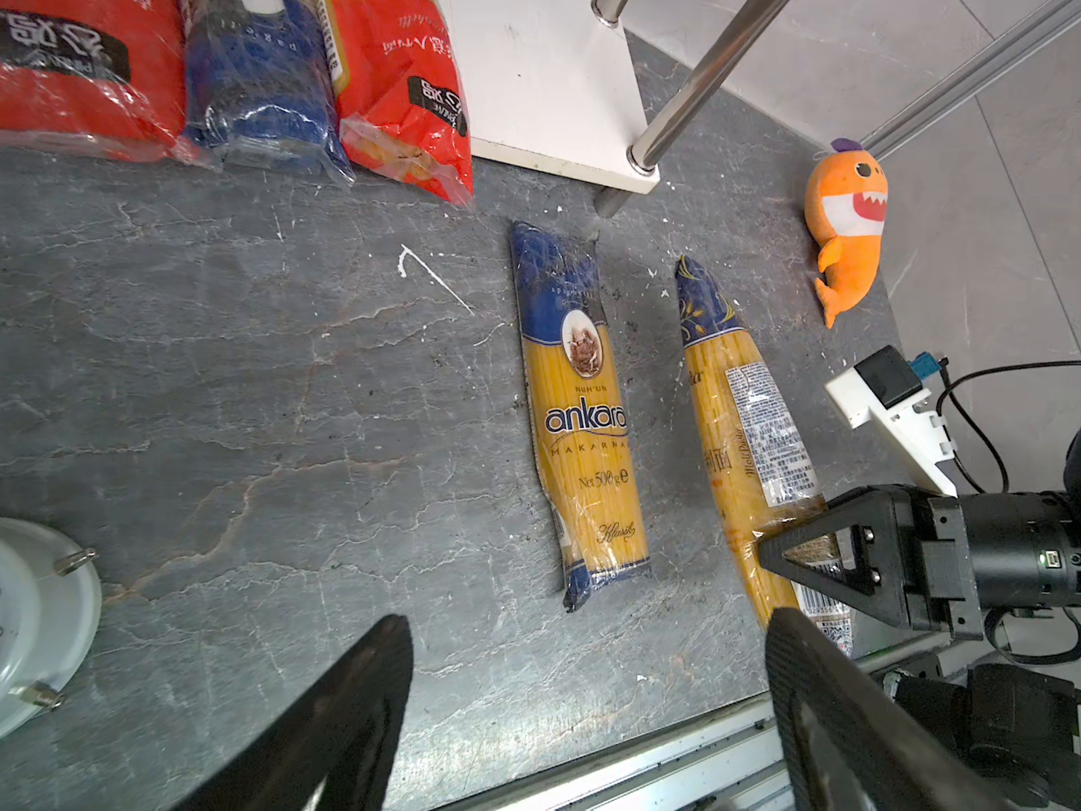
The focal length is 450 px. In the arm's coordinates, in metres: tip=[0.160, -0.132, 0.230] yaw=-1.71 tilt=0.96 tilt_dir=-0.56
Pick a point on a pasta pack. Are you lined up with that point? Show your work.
Pasta pack: at (577, 407)
Where the gripper would land if it went straight down: (401, 605)
Offset right in the picture ≈ 0.103 m
Offset up in the picture ≈ 0.125 m
Picture right, in the arm's axes = (cos(yaw), sin(yaw)) = (cos(-1.71), sin(-1.71)) = (-0.139, -0.990)
Picture up, in the arm's axes = (-sin(yaw), cos(yaw)) = (0.990, -0.139)
Move = offset right × picture right + offset up × picture up = 0.103 × (-0.139, -0.990) + 0.125 × (0.990, -0.139) = (0.109, -0.119) m
Goal = tip + move = (0.160, -0.132) + (0.109, -0.119) = (0.269, -0.251) m
Distance to move = √(0.109² + (-0.119)²) = 0.161 m
Lined up (within 0.02 m)? 0.161 ≥ 0.02, so no
